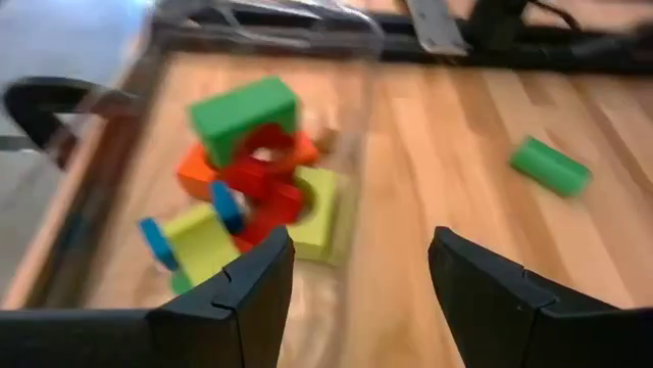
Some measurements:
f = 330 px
Q1. With the camera at the origin and axes x right, y down, z forward, what are the coordinates of the green cylinder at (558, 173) in millimetres?
A1. (196, -12, 281)

